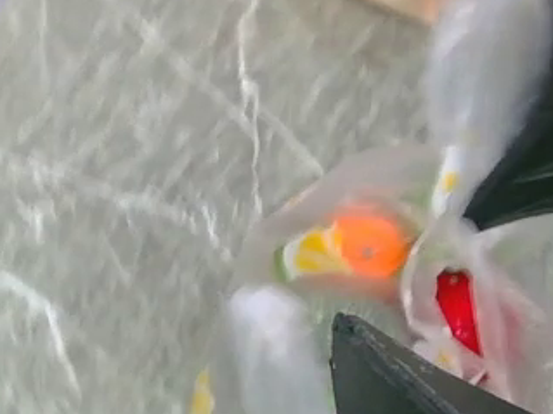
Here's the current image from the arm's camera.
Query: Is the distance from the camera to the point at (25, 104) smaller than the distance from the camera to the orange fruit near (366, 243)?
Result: no
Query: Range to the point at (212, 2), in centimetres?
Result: The camera is 66.6 centimetres from the point at (212, 2).
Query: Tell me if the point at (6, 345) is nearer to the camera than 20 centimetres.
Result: no
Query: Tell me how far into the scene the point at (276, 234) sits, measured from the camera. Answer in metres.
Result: 0.558 metres or so.
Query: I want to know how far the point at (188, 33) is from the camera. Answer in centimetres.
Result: Looks like 65.0 centimetres.
